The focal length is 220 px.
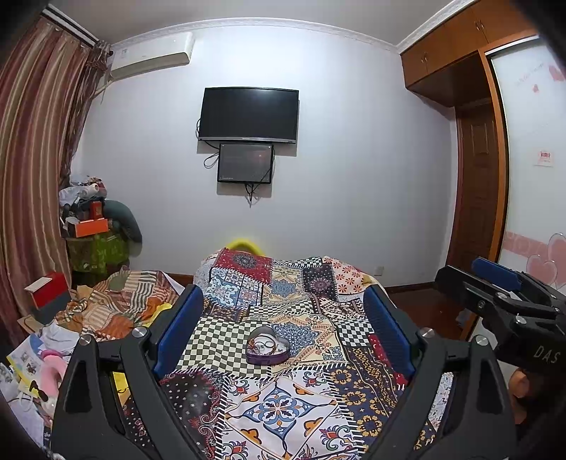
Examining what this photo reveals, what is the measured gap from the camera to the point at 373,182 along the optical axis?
168.7 cm

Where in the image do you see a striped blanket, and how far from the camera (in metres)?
(116,304), 0.765 metres

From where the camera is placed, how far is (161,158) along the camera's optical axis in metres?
1.47

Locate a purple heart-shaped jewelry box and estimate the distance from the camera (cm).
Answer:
(268, 351), 42.0 cm

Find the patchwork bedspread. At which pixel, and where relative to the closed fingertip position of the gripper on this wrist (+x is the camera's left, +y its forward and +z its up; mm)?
[283, 406], offset (0, 127, -247)

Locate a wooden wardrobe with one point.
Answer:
[470,142]

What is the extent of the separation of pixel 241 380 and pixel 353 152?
169.3 centimetres

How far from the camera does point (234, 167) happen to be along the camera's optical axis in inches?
58.56

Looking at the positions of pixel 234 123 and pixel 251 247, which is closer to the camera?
pixel 234 123

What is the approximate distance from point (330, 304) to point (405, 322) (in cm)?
65.4

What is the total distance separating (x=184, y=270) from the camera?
5.485 ft

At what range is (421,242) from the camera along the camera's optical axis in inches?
73.39

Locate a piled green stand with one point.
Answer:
[95,248]

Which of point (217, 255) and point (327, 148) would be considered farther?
point (327, 148)

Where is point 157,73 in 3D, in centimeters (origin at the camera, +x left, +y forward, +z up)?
(111.5, 131.1, 136.5)

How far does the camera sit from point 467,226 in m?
1.55

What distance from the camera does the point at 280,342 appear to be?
45.5 cm

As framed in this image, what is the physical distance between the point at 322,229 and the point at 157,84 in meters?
1.92

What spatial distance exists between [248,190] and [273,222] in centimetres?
31.0

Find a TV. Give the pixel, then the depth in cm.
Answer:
[247,114], 142.1 cm

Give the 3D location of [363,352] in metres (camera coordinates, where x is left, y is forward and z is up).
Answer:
(-0.190, 0.432, -0.297)

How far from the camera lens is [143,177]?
147.8 centimetres

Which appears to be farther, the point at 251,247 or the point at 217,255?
the point at 251,247
